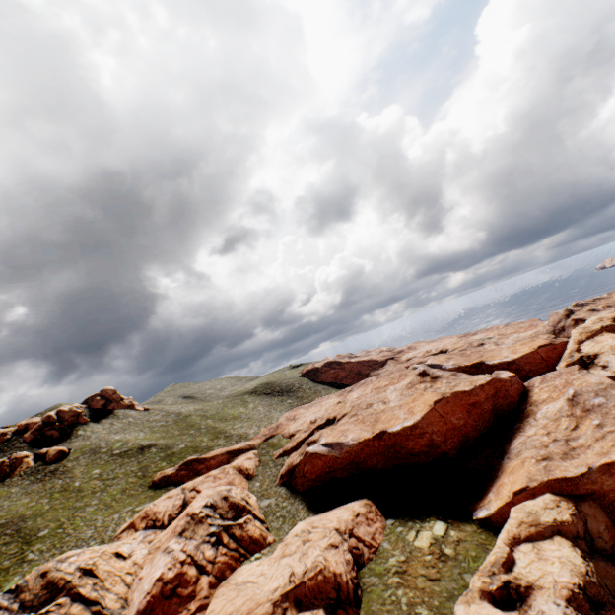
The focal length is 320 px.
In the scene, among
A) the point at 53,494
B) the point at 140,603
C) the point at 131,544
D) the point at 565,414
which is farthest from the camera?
the point at 53,494

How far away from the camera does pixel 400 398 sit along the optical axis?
55960 millimetres

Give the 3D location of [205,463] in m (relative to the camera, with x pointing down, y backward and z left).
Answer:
(26.90, -53.87, 17.46)

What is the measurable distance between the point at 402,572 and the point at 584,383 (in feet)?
112

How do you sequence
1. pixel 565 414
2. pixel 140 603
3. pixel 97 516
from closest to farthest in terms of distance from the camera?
pixel 140 603 < pixel 565 414 < pixel 97 516

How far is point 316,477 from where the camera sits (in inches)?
1788

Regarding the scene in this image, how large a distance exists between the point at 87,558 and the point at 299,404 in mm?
50438

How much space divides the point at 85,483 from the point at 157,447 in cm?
1233

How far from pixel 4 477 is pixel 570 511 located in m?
84.8

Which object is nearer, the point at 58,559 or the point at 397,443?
the point at 58,559

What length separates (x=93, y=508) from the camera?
154 ft

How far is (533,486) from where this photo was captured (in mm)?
31417

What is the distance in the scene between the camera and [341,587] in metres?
27.6

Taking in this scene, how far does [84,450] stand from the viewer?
63.3 m

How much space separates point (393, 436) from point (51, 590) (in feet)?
128

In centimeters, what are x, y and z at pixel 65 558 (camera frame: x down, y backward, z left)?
(2466, -3079, 2370)

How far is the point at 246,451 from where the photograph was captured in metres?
57.8

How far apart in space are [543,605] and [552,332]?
68827 mm

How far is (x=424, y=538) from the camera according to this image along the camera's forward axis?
110 feet

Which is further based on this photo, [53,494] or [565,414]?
[53,494]

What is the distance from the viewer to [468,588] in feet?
86.9

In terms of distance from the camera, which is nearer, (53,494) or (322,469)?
(322,469)

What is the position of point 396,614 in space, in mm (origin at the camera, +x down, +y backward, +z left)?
(25717, -26348, -7438)
